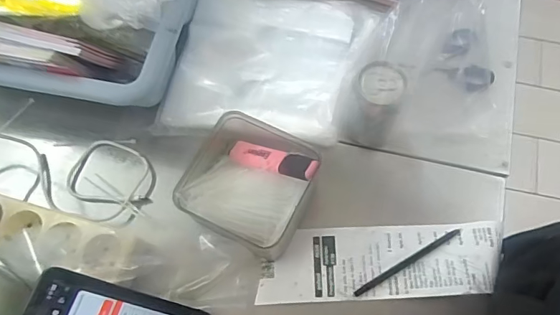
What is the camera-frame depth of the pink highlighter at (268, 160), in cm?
46.2
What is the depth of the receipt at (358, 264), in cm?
48.0
